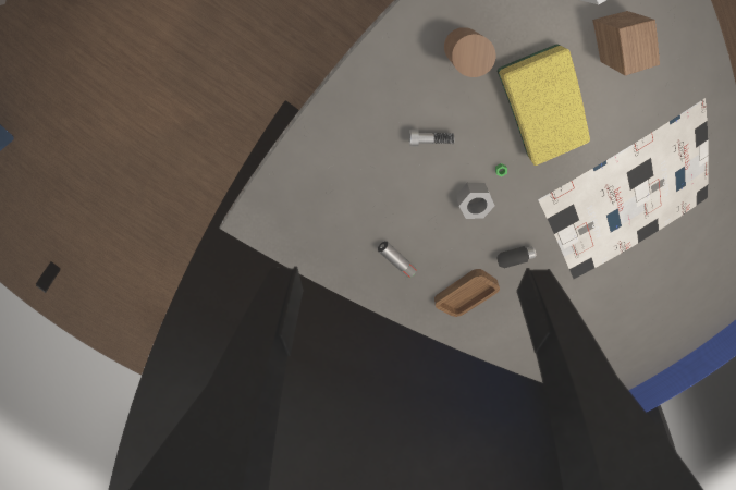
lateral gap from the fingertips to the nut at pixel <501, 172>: Right: 125 millimetres.
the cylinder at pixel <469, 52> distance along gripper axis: 223 millimetres.
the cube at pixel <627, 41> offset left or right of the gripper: Right: 216 millimetres.
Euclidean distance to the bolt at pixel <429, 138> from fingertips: 262 millimetres.
